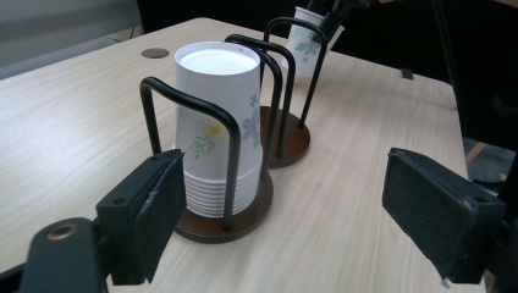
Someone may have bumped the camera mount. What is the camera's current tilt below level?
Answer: 41°
